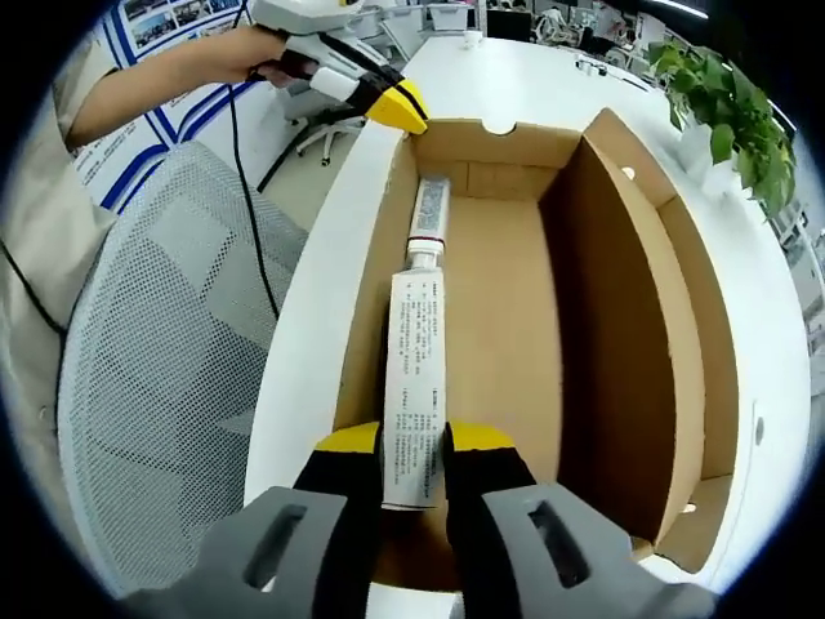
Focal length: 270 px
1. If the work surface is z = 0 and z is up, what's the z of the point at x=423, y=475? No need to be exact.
7 cm
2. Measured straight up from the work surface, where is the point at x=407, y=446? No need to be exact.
7 cm
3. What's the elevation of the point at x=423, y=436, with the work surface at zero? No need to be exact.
7 cm
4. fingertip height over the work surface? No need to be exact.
5 cm
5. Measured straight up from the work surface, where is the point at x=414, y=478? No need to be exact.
7 cm
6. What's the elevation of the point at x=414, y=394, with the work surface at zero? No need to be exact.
7 cm
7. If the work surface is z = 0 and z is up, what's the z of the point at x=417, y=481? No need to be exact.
7 cm
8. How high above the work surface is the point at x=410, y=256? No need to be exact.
3 cm
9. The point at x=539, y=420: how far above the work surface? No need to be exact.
0 cm
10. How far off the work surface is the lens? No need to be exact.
19 cm
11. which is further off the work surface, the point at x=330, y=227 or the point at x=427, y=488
the point at x=427, y=488
